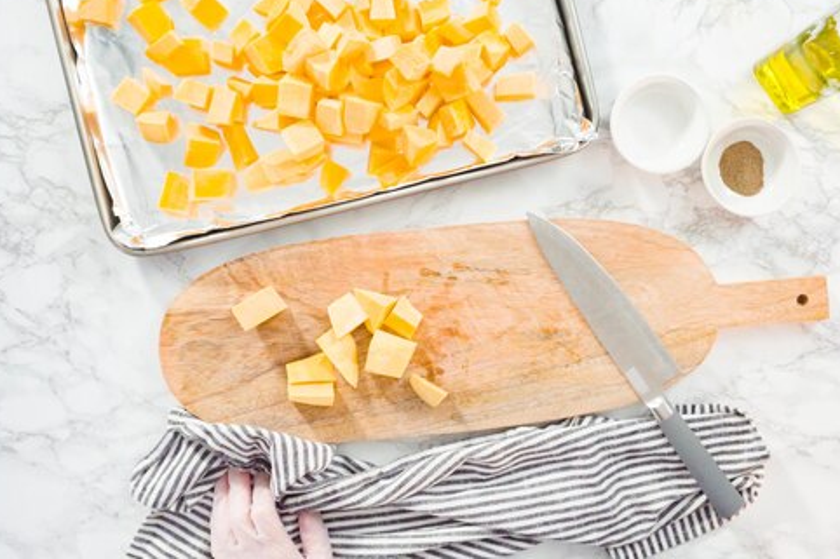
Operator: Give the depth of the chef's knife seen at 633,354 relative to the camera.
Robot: Looks like 47.2 inches.
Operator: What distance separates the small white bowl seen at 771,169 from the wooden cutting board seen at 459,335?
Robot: It comes to 12.2 inches.
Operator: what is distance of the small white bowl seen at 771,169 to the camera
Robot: Around 47.7 inches.
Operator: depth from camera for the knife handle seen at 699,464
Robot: It's 46.8 inches away.
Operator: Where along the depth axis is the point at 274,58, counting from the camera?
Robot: Close to 45.8 inches.
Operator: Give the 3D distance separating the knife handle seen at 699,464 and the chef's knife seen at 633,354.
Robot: It's about 4.3 inches.
